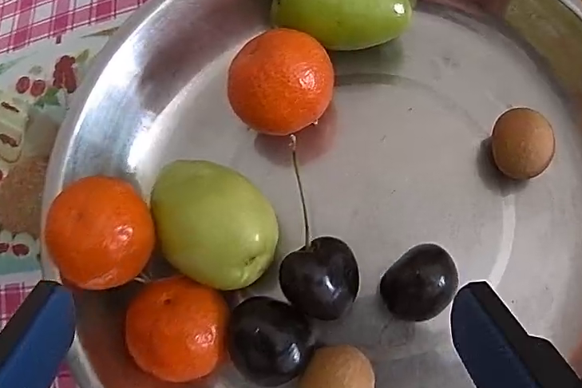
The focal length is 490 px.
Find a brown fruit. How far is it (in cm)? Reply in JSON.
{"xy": [336, 383], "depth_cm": 14.3}
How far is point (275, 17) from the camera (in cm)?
19.6
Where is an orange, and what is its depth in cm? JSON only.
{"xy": [176, 327], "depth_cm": 14.9}
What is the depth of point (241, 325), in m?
0.151
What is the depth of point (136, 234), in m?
0.149
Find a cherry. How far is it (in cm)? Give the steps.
Location: (320, 278)
Edges: (289, 301), (356, 261)
Apparent size = √((356 − 289)² + (301 − 261)²) = 78 px
Physical size ≈ 2.6 cm
Depth = focal length × physical size / apparent size = 490 × 2.6 / 78 = 16.3 cm
